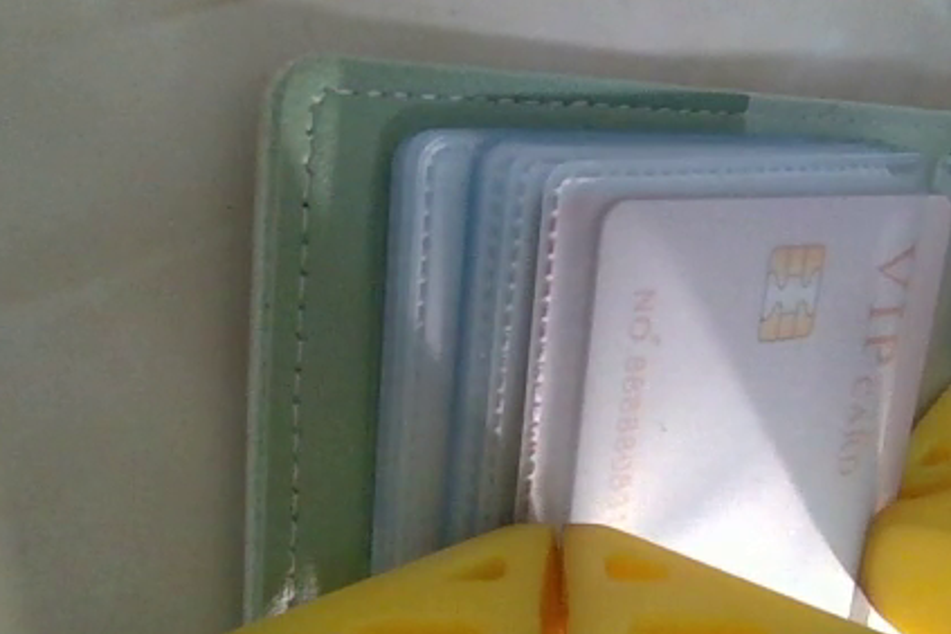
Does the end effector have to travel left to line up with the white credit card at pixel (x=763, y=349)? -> No
